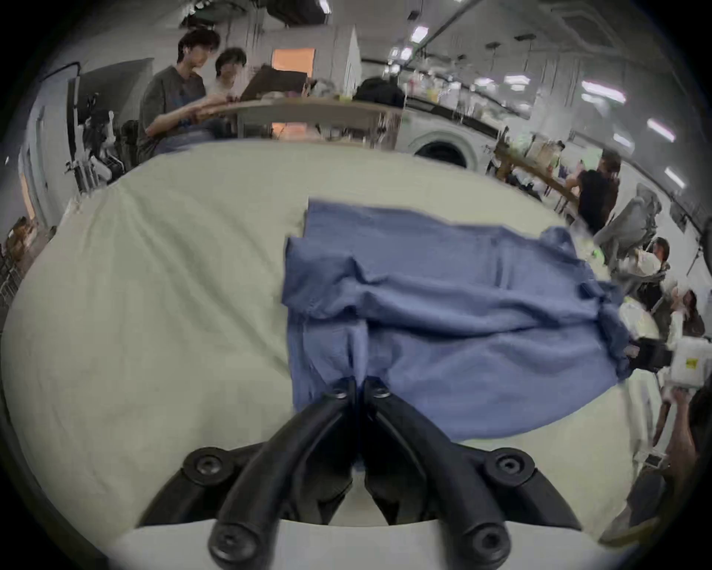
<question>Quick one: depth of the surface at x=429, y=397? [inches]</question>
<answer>~4.6 in</answer>
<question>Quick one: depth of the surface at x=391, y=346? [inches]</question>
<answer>~5.4 in</answer>
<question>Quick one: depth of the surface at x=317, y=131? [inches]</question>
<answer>~48.5 in</answer>
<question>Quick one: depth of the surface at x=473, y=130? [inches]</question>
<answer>~32.9 in</answer>
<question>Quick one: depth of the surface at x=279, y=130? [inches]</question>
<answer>~47.1 in</answer>
